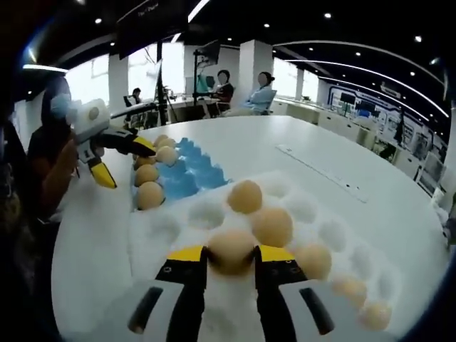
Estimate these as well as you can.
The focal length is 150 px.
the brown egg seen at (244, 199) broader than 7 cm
No.
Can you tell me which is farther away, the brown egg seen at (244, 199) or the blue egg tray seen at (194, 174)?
The blue egg tray is further.
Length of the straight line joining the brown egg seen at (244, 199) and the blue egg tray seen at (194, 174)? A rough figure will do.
roughly 0.09 m
